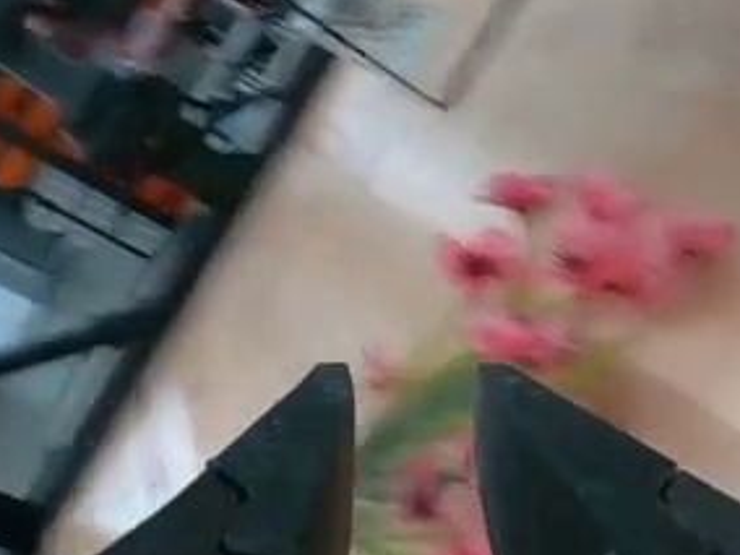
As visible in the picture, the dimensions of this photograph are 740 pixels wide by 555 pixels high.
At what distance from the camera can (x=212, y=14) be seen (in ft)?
7.879

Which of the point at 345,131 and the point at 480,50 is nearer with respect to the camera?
the point at 480,50

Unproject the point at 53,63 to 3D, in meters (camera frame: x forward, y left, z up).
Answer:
(0.666, 0.258, 0.174)

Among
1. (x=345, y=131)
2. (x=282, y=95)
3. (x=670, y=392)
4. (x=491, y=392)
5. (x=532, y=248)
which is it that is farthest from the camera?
(x=282, y=95)

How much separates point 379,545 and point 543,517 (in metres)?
0.275

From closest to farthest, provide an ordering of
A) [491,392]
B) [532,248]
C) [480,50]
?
1. [491,392]
2. [532,248]
3. [480,50]

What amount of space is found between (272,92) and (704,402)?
0.557 meters

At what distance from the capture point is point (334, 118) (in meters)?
0.648

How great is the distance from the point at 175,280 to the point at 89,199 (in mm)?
2068

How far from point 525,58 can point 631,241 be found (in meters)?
0.174

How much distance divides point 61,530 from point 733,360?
24.89 inches

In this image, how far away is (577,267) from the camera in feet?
1.004

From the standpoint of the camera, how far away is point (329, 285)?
0.509 m

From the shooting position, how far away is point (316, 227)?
0.570 m

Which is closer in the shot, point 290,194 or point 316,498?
point 316,498

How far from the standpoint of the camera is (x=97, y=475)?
706 millimetres

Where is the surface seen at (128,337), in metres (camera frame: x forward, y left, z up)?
(0.730, 0.212, -0.052)

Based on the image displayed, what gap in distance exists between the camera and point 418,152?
0.493m

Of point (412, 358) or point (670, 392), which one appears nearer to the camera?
point (670, 392)

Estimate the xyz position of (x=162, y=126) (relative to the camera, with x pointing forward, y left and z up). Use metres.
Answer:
(0.698, 0.175, 0.128)

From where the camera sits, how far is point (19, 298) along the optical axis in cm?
423.6

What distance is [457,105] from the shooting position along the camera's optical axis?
481 mm

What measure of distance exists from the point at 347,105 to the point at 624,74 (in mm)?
311
